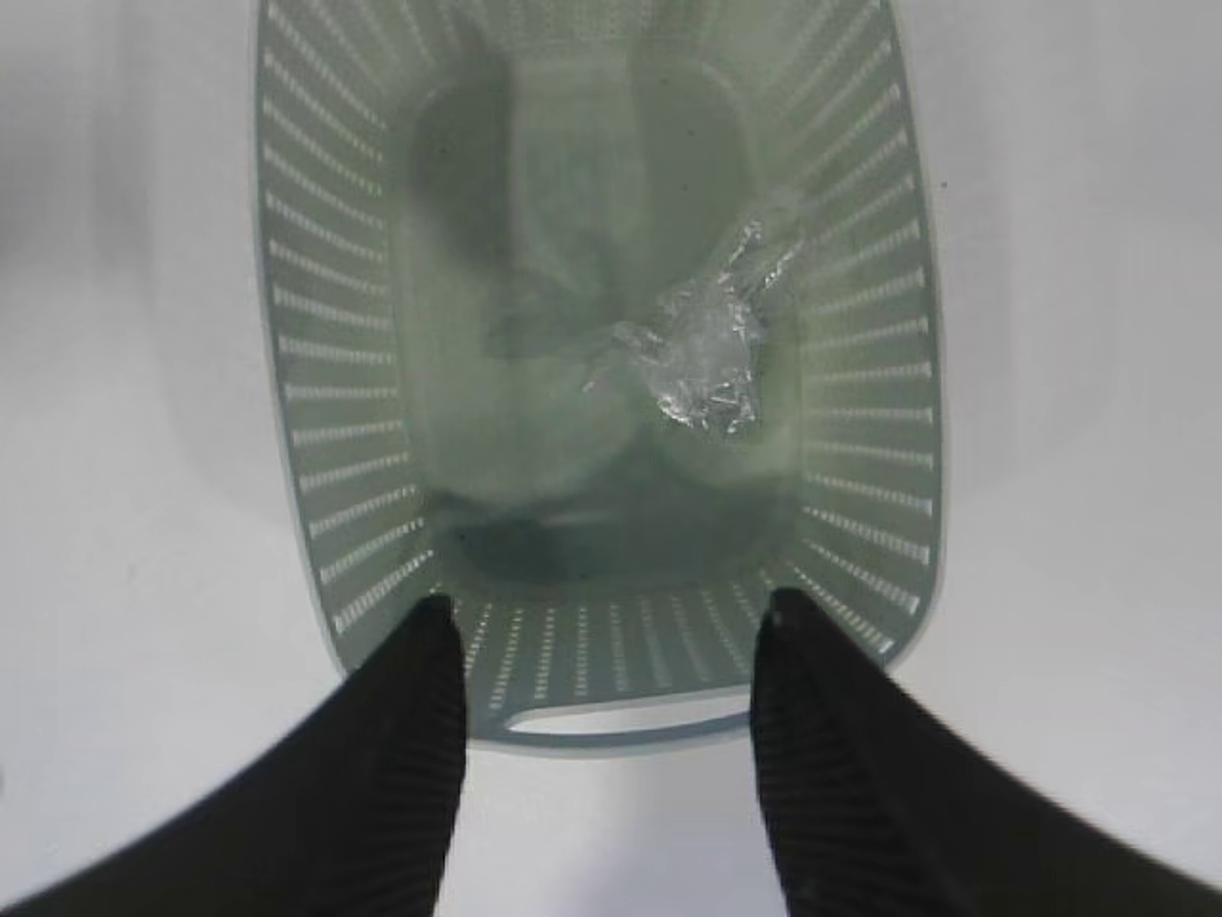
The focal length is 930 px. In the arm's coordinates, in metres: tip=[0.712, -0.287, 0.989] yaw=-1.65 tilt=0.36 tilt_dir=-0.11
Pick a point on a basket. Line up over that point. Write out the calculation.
Basket: at (308, 383)
Where the gripper would land: (586, 460)
Offset right in the image ~ -0.070 m
Offset up in the image ~ 0.028 m
Image right, in the arm's axes = (cos(yaw), sin(yaw)) = (cos(-1.65), sin(-1.65)) = (-0.079, -0.997)
Image up, in the arm's axes = (-sin(yaw), cos(yaw)) = (0.997, -0.079)
Move = offset right * image right + offset up * image up = -0.070 * (-0.079, -0.997) + 0.028 * (0.997, -0.079) = (0.033, 0.068) m
Goal = tip + move = (0.712, -0.287) + (0.033, 0.068) = (0.745, -0.219) m
Length of the move = sqrt(0.033**2 + 0.068**2) = 0.076 m
Already lined up (within 0.02 m)? 0.076 >= 0.02, so no
